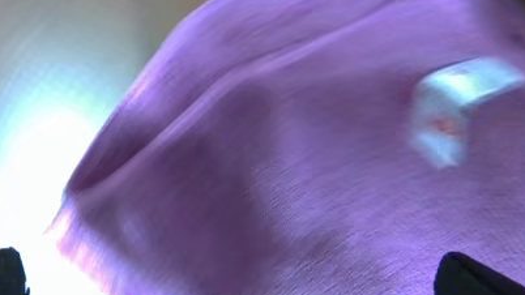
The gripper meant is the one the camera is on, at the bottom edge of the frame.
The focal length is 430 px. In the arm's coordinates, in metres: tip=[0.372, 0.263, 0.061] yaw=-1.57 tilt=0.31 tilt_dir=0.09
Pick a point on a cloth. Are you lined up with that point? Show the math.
Cloth: pixel (261, 221)
Where the gripper would land: (230, 204)
Offset right in the picture ≈ 0.011 m
Offset up in the picture ≈ -0.007 m
Picture right, in the arm's axes = (cos(yaw), sin(yaw)) = (cos(-1.57), sin(-1.57)) = (0.001, -1.000)
Picture up, in the arm's axes = (-sin(yaw), cos(yaw)) = (1.000, 0.001)
Move = offset right * picture right + offset up * picture up = 0.011 * (0.001, -1.000) + (-0.007) * (1.000, 0.001) = (-0.007, -0.011) m
New position = tip + move = (0.372, 0.263) + (-0.007, -0.011) = (0.365, 0.252) m
Distance to move = sqrt((-0.007)^2 + (-0.011)^2) = 0.013 m
Lined up (within 0.02 m)? 0.013 < 0.02, so yes
